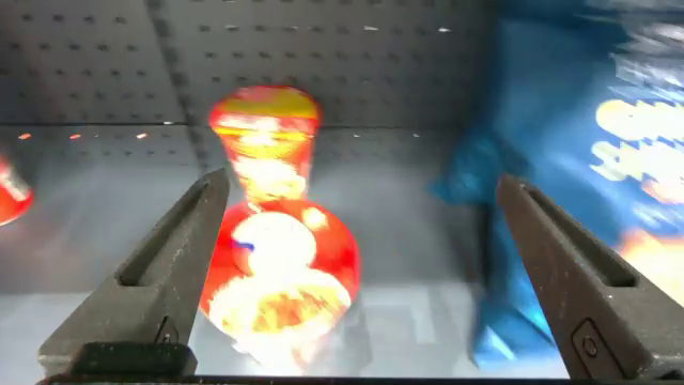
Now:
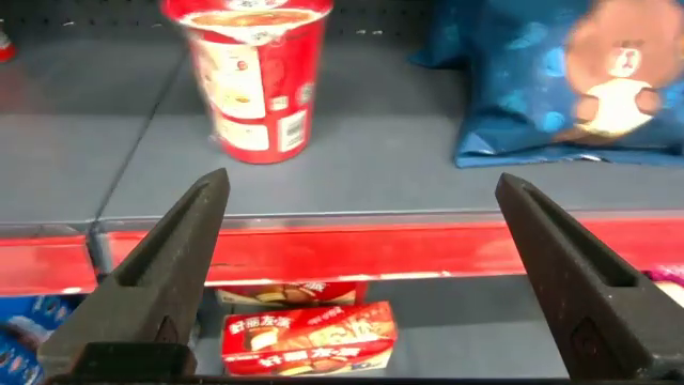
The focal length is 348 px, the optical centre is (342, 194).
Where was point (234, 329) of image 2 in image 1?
out of view
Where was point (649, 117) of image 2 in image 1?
hidden
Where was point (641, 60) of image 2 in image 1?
hidden
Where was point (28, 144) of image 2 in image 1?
hidden
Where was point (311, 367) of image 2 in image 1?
out of view
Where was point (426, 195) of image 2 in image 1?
out of view
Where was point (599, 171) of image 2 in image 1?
hidden
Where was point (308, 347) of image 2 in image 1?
out of view
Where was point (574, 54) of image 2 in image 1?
hidden
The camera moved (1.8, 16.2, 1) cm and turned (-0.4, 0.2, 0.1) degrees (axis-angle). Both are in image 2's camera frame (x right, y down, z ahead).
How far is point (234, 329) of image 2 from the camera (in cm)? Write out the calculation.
In image 1: out of view, so can't triangulate
Depth by eye ≈ 43.9 cm
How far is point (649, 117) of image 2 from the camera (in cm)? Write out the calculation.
In image 1: hidden, so can't triangulate
Depth by eye ≈ 23.2 cm
